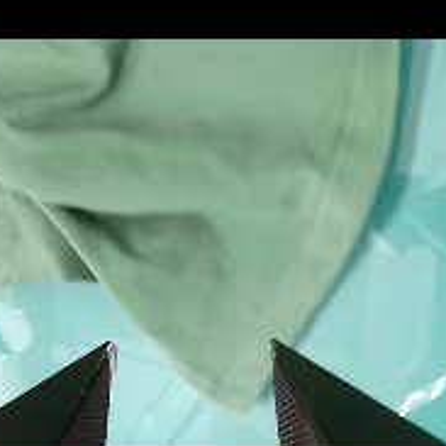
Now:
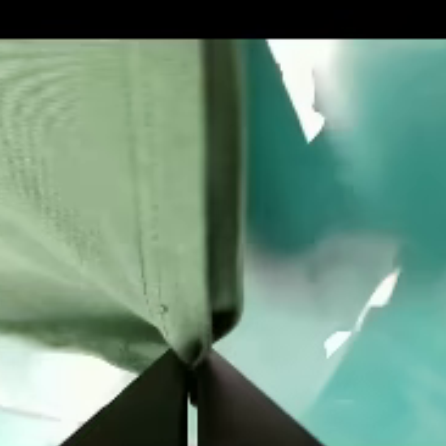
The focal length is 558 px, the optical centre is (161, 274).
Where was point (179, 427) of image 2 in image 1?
on the gripper
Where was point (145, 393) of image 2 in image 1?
on the gripper
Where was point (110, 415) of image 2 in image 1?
on the gripper
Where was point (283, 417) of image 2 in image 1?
on the gripper
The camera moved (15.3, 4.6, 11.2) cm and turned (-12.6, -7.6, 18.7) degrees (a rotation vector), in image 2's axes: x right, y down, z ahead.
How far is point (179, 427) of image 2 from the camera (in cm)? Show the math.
Same point in image 1: it moves with the camera, so can't triangulate
Estimated depth ≈ 11.4 cm
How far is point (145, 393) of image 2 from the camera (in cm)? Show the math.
Same point in image 1: it moves with the camera, so can't triangulate
Estimated depth ≈ 12.8 cm
